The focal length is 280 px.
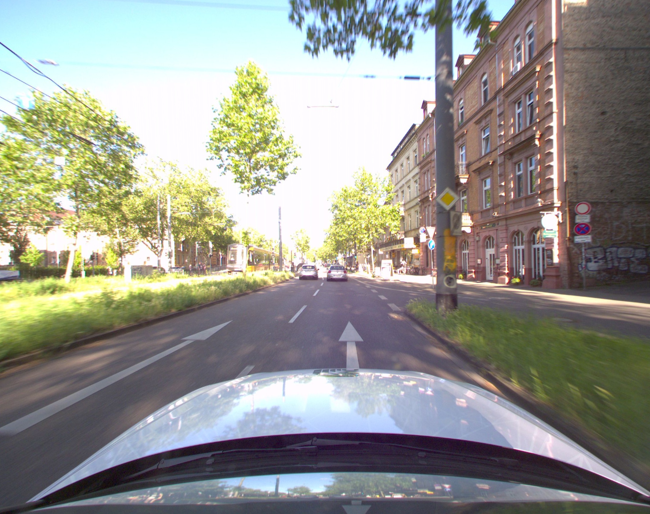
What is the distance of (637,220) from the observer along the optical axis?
44.3 ft

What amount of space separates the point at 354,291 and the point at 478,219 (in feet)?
39.7

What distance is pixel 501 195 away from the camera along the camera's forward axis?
58.6 ft

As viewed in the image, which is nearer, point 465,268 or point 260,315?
point 260,315

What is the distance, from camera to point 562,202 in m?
13.6

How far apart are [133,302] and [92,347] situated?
8.50 ft

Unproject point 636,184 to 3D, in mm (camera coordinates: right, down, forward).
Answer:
(15455, -3530, 13529)

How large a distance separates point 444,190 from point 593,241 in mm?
12437

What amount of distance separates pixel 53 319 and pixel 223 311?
152 inches

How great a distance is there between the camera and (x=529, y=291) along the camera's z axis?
13519 millimetres

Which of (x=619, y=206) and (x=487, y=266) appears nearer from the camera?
(x=619, y=206)

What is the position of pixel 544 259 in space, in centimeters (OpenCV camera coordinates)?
(1212, 13, 1510)

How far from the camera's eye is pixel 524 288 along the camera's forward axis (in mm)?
14933

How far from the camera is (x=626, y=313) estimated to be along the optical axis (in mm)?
7625

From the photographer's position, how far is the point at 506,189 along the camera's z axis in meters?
17.5

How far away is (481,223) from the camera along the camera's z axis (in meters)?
20.1

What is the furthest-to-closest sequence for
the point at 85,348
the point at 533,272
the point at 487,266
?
the point at 487,266 → the point at 533,272 → the point at 85,348

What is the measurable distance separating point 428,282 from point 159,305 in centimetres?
1843

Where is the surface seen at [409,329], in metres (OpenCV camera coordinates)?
(1.99, 1.67, 6.44)

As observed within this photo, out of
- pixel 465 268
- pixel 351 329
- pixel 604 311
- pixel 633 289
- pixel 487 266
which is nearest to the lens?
pixel 351 329

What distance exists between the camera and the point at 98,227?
34.6 metres

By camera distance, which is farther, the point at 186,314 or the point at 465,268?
the point at 465,268

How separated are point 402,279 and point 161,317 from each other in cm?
2194
